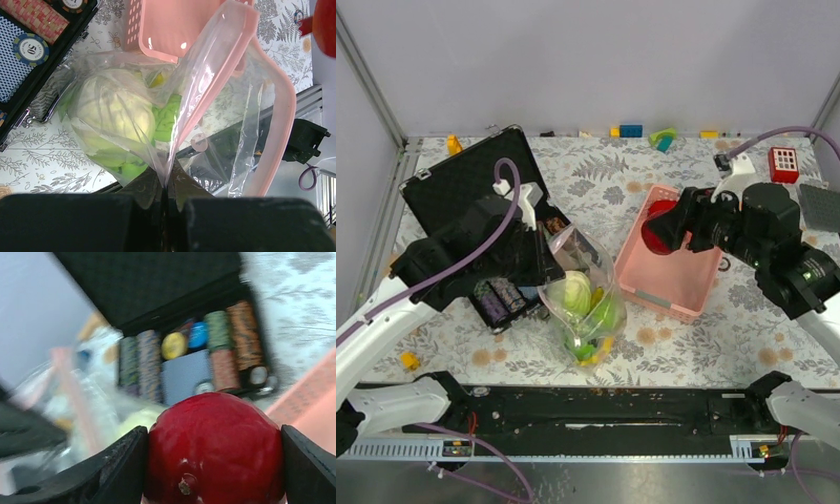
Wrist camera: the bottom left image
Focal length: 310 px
Input: Under 5 cm from the camera, the red apple located at x=213, y=463?
Options: No | Yes
Output: No
Input: quick check: the spot at x=157, y=368 or the spot at x=68, y=317 closer to cam?
Options: the spot at x=157, y=368 | the spot at x=68, y=317
Output: the spot at x=157, y=368
Input: Camera-to-spot at x=156, y=400 range?
Options: 36.6 cm | 25.1 cm | 53.4 cm
Output: 53.4 cm
Input: Does the camera see the spot at x=324, y=360 at a greater distance than the spot at x=129, y=270?
Options: No | Yes
Output: No
